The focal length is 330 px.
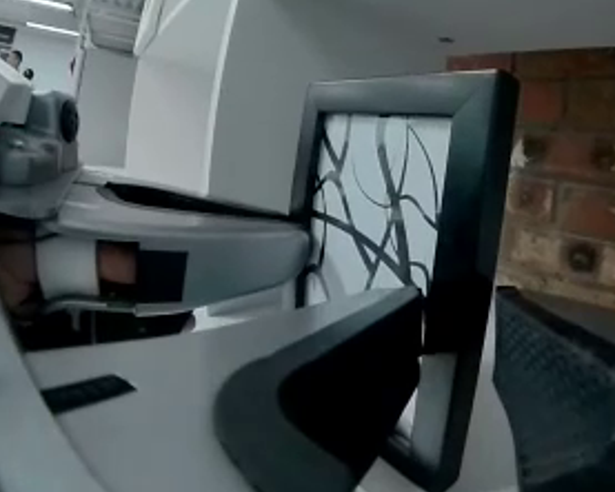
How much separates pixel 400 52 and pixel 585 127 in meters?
0.210

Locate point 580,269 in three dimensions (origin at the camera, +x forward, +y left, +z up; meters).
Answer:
(0.284, -0.272, -0.046)

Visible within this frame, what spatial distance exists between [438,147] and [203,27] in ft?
1.420

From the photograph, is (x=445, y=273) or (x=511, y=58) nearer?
(x=445, y=273)

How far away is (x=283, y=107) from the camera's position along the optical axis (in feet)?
0.744

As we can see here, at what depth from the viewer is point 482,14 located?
167 mm

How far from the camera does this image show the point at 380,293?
4.54 inches

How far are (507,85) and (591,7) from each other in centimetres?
13.4

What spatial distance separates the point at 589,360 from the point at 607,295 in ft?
1.038

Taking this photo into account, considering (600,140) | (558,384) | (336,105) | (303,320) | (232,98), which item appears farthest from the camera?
(600,140)

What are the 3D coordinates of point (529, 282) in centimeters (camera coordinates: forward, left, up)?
(33.9, -24.2, -5.8)

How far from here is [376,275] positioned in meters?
0.137

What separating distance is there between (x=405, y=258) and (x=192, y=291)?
7.8 centimetres

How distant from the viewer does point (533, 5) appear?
13.2 cm

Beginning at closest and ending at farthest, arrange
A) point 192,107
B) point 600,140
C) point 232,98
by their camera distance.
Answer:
1. point 232,98
2. point 600,140
3. point 192,107

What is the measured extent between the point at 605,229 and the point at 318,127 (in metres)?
0.305

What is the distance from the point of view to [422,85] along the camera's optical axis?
0.101 m

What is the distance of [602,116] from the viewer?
224 mm

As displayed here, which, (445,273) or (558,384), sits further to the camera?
(445,273)

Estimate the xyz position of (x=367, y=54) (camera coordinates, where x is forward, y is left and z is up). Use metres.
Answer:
(0.243, -0.039, 0.153)

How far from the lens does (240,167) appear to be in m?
0.228

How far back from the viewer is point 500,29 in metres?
0.184
